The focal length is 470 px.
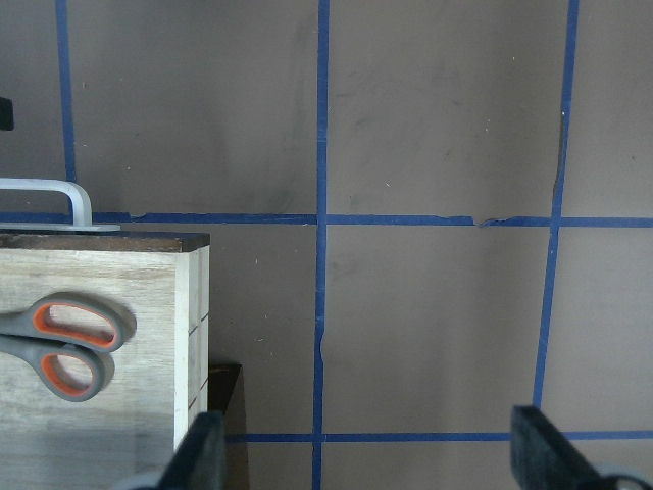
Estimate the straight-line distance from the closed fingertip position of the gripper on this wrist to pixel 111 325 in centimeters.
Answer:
26.0

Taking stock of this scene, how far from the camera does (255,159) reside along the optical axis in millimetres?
465

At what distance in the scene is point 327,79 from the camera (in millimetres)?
454

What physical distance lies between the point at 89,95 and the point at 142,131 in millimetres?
58

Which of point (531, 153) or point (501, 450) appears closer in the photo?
point (531, 153)

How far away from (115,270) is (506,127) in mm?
379

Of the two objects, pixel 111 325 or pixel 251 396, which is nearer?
pixel 111 325

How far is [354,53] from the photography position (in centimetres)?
45.1

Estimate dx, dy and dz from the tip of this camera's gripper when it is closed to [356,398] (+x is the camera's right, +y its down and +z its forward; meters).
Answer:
(0.019, 0.107, 0.352)

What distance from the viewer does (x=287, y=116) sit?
1.506 ft

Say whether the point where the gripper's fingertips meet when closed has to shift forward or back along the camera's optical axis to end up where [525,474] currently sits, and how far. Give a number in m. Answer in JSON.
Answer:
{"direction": "back", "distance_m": 0.026}

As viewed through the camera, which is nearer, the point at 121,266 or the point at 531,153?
the point at 121,266

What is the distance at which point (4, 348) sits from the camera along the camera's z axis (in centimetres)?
35.5

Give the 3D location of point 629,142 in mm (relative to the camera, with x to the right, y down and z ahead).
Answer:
(302, -104, 472)

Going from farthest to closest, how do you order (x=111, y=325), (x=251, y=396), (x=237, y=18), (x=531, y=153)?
(x=251, y=396) > (x=531, y=153) > (x=237, y=18) > (x=111, y=325)

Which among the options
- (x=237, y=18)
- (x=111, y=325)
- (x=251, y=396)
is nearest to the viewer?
(x=111, y=325)

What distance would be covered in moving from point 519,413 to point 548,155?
1.296 ft

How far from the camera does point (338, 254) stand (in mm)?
484

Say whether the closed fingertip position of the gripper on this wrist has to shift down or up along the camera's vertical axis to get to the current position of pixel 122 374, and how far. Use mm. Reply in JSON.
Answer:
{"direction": "down", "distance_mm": 42}

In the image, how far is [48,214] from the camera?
0.468 m

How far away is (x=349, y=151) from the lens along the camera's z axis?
46.7 cm

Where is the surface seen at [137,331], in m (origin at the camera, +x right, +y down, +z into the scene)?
(-0.147, 0.065, 0.366)

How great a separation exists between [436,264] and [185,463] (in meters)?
0.404

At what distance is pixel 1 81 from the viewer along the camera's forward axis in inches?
17.51

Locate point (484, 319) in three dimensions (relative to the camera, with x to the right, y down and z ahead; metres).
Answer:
(0.165, 0.077, 0.501)

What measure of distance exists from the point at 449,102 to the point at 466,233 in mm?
131

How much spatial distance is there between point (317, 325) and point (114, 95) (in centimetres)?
30.1
